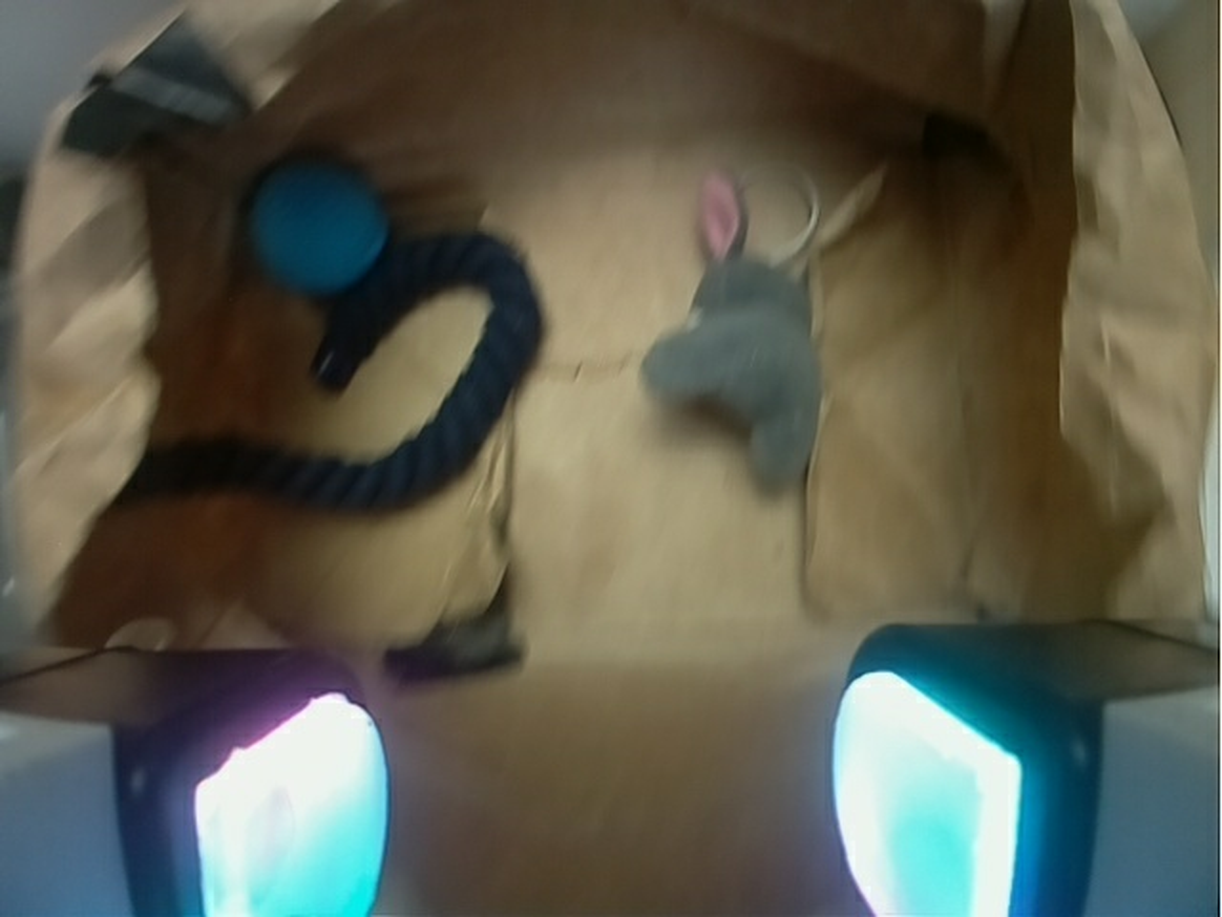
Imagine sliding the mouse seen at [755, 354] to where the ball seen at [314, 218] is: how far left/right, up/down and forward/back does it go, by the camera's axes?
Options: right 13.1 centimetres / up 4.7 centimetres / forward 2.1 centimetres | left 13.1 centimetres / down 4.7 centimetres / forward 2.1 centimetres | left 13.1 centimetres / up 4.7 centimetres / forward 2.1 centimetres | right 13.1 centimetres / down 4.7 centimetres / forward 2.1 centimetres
left 13.1 centimetres / up 4.7 centimetres / forward 2.1 centimetres
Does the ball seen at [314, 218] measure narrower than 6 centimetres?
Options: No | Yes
Yes
